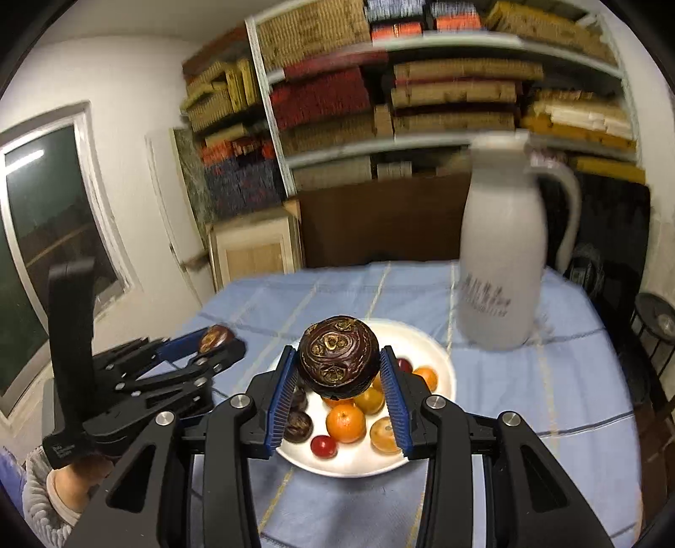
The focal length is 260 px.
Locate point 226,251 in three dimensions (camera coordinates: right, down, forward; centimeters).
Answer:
(-65.5, -20.6, 140.8)

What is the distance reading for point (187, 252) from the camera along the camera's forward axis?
4.465ft

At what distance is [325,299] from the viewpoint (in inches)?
22.45

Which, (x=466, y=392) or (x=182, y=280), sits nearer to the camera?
(x=466, y=392)

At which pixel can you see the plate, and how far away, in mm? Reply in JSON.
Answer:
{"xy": [443, 371], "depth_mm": 301}

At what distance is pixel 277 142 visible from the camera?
109.9 cm

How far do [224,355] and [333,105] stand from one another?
104.6 centimetres

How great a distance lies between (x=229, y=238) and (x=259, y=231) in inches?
8.82

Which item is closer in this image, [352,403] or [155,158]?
[352,403]

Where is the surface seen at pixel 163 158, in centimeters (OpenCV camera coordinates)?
(-100.1, -73.7, 109.9)

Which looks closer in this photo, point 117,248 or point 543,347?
point 543,347

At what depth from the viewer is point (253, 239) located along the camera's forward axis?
1.324m

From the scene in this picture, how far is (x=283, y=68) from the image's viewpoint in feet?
2.549

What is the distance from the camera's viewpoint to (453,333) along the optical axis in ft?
1.303

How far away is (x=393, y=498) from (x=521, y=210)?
0.355m

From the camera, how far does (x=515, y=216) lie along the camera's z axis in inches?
9.89

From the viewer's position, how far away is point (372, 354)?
11.3 centimetres

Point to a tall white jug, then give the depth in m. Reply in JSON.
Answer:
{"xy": [500, 261], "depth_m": 0.280}

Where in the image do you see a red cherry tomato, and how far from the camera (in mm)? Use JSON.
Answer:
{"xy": [323, 447], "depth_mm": 245}

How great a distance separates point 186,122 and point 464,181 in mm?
1634
